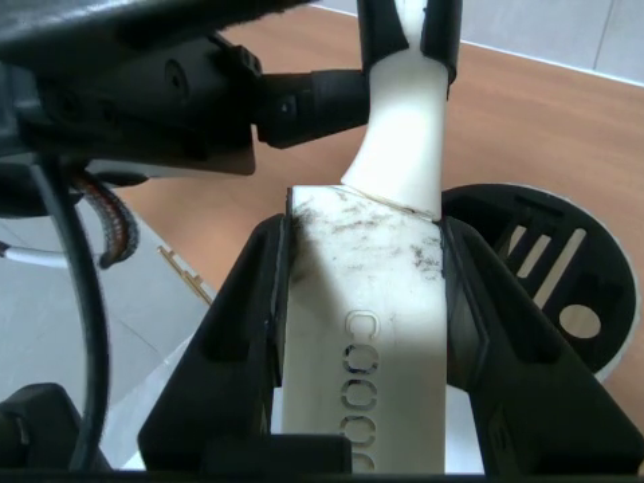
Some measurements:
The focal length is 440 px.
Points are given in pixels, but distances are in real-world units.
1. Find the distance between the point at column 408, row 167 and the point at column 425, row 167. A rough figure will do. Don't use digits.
Five millimetres.
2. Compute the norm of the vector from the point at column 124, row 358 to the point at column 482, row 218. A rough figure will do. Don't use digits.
One thousand three hundred fifty-one millimetres.
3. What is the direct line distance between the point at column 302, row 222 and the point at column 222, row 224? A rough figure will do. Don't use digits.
Five hundred thirty-six millimetres.
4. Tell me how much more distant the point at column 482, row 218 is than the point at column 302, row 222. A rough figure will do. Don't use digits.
One hundred sixty-one millimetres.
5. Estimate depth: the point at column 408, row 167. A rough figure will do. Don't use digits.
One hundred twenty-five millimetres.
